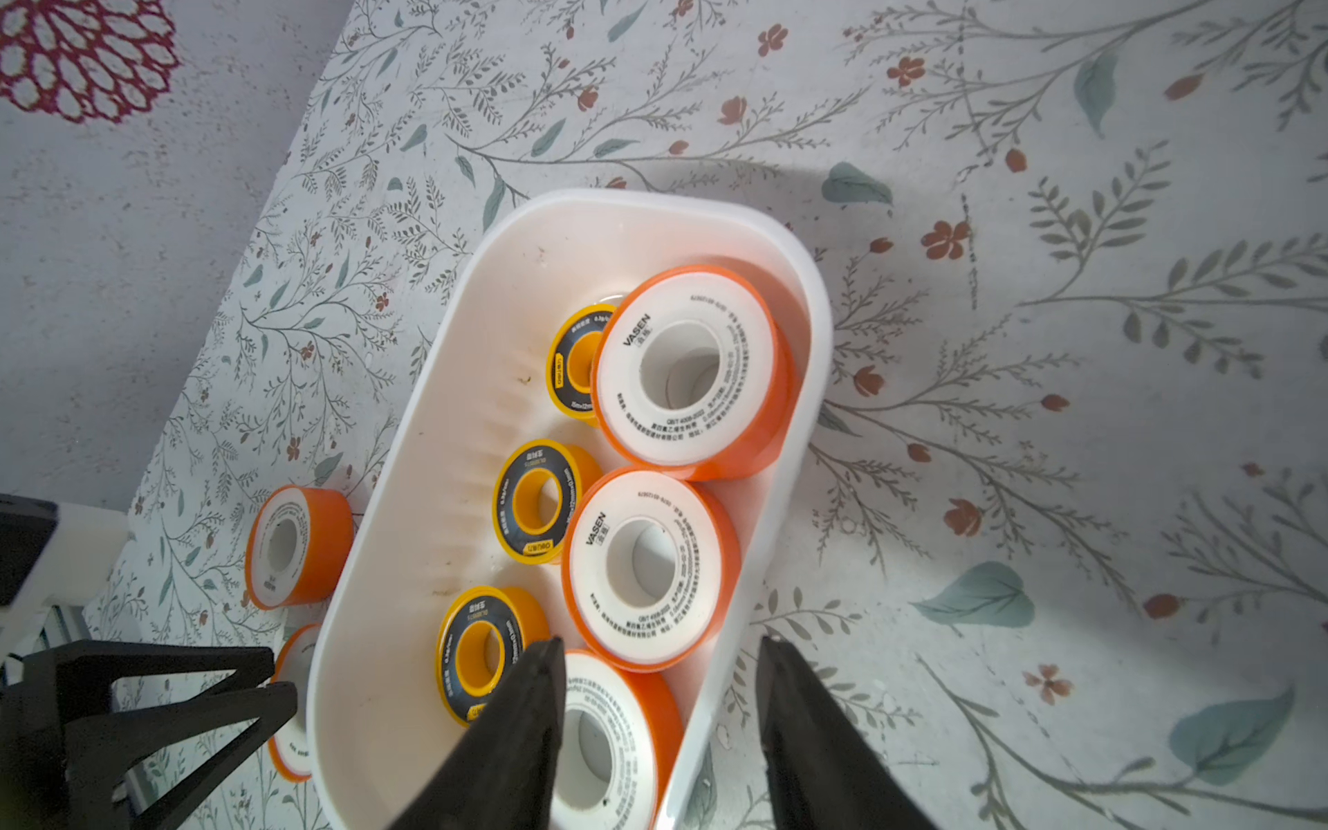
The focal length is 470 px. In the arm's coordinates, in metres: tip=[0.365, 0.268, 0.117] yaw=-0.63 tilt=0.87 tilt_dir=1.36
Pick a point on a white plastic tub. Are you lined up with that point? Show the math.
White plastic tub: at (578, 246)
Going straight down, the gripper lands at: (719, 644)
Gap right in the image ≈ -0.068 m
Gap up in the image ≈ 0.150 m
Image right, in the arm's axes = (cos(yaw), sin(yaw)) = (cos(-0.63), sin(-0.63)) = (0.808, -0.589)
Image up, in the arm's axes = (-sin(yaw), cos(yaw)) = (0.589, 0.808)
Move = gap right · image right + gap up · image up = -0.068 · (0.808, -0.589) + 0.150 · (0.589, 0.808) = (0.033, 0.161) m
Goal = tip + move = (0.365, 0.268) + (0.033, 0.161) = (0.398, 0.429) m
Length of the move = √(0.033² + 0.161²) = 0.164 m
Lined up (within 0.02 m)? 0.164 ≥ 0.02, so no
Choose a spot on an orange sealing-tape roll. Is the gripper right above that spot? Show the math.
Orange sealing-tape roll: at (301, 534)
Going straight down, the gripper lands at: (719, 644)
Gap right in the image ≈ -0.288 m
Gap up in the image ≈ 0.035 m
Image right, in the arm's axes = (cos(yaw), sin(yaw)) = (cos(-0.63), sin(-0.63)) = (0.808, -0.589)
Image up, in the arm's axes = (-sin(yaw), cos(yaw)) = (0.589, 0.808)
Move = gap right · image right + gap up · image up = -0.288 · (0.808, -0.589) + 0.035 · (0.589, 0.808) = (-0.212, 0.198) m
Goal = tip + move = (0.365, 0.268) + (-0.212, 0.198) = (0.153, 0.466) m
Length of the move = √((-0.212)² + 0.198²) = 0.290 m
Lined up (within 0.02 m)? 0.290 ≥ 0.02, so no
